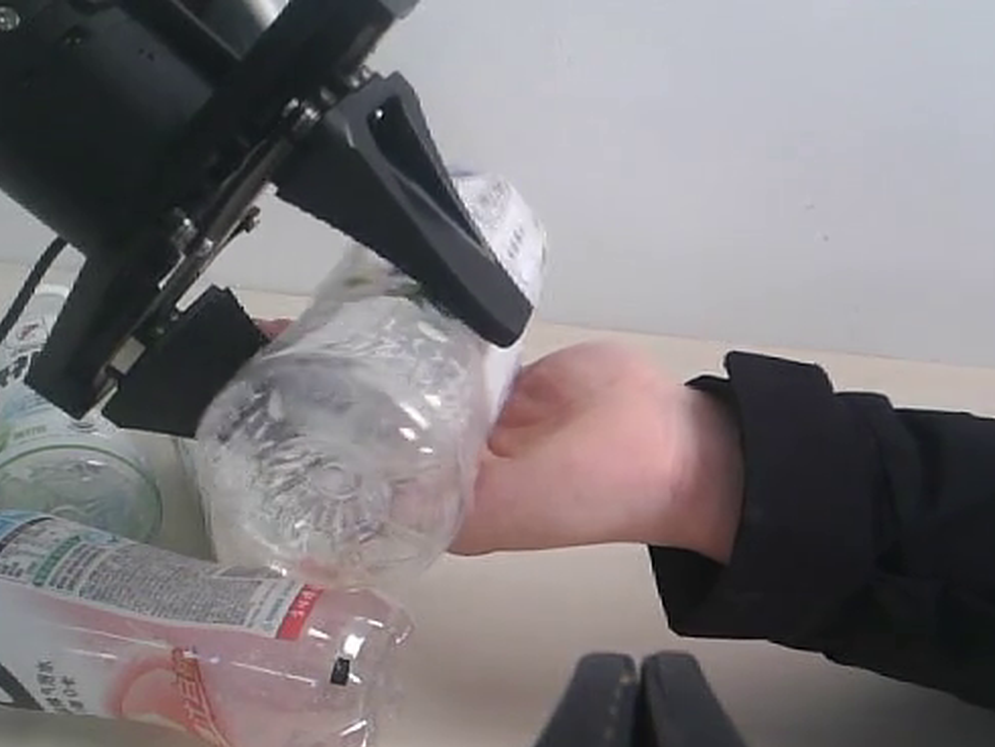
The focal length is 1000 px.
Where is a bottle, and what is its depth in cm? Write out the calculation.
Location: (262, 664)
Edge pixels: (164, 725), (202, 563)
Size in pixels = sqrt((202 - 164)^2 + (725 - 563)^2) = 166 px
True size: about 4.8 cm
Distance from the camera = focal length * true size / size in pixels = 1000 * 4.8 / 166 = 28.9 cm
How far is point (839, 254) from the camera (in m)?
0.622
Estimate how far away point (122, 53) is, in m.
0.224
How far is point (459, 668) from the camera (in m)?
0.382
